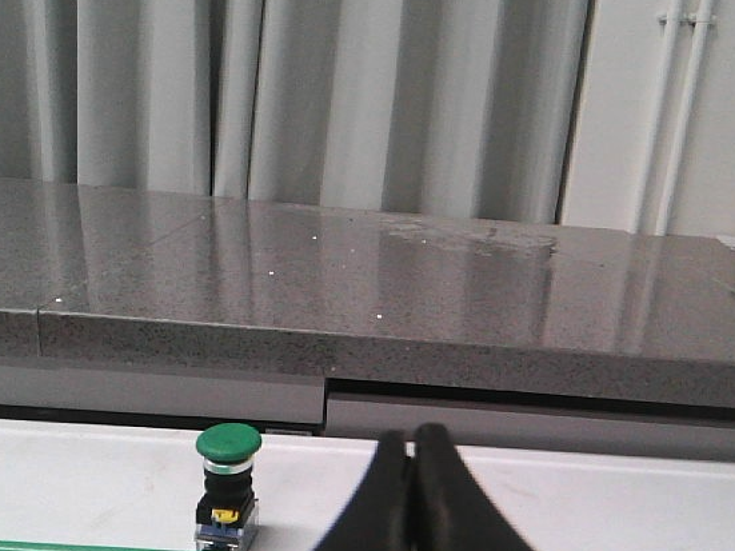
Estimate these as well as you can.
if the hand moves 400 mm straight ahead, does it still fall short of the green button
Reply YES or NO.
NO
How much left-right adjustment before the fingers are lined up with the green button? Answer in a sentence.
Seen from the wrist camera, the green button is offset from the fingertips by 111 mm to the left.
